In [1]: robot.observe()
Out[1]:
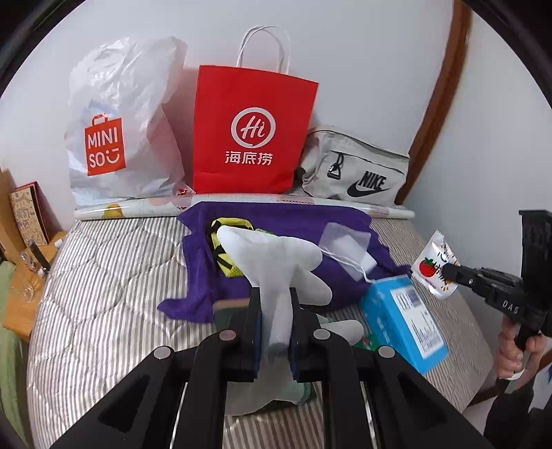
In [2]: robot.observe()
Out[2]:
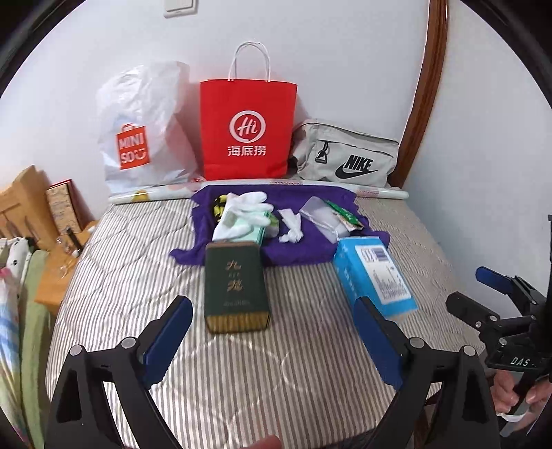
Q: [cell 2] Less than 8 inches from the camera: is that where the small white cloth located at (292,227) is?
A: no
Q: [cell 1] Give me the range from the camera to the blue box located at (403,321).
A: roughly 9.1 inches
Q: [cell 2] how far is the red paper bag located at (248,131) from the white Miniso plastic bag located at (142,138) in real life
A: roughly 10.1 inches
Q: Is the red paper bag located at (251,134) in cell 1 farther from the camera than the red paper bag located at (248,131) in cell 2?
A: no
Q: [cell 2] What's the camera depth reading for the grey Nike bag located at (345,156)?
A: roughly 20.6 inches
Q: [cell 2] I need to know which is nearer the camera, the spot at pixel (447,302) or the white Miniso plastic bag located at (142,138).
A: the spot at pixel (447,302)
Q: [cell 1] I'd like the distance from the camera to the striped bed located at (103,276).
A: roughly 9.7 inches
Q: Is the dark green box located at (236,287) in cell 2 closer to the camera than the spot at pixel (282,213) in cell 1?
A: yes
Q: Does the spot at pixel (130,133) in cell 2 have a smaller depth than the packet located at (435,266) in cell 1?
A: no
